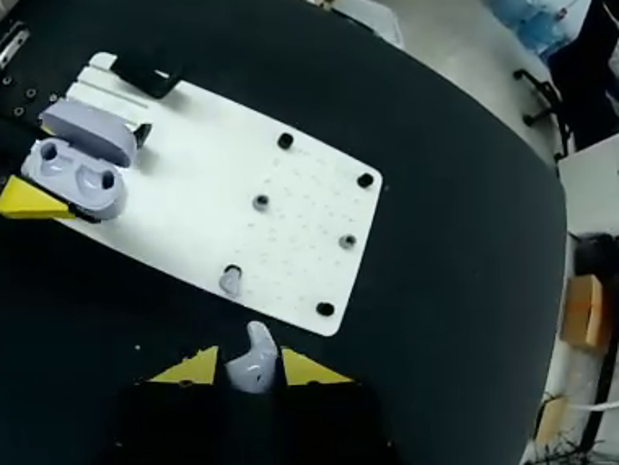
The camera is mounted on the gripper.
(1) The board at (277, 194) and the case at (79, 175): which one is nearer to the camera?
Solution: the case
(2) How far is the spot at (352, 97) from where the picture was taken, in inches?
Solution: approximately 13.4 in
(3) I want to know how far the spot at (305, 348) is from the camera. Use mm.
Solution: approximately 277 mm
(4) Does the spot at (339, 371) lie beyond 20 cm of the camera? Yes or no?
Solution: yes
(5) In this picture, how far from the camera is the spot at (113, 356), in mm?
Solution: approximately 221 mm
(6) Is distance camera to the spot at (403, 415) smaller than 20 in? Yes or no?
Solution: yes
